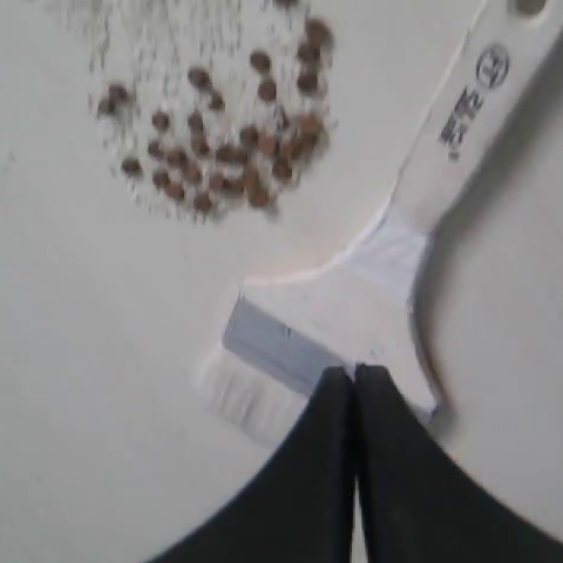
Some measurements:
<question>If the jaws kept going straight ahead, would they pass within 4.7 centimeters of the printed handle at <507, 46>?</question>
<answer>nope</answer>
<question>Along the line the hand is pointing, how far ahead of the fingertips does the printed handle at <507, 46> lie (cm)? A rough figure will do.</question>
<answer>Roughly 8 centimeters.</answer>
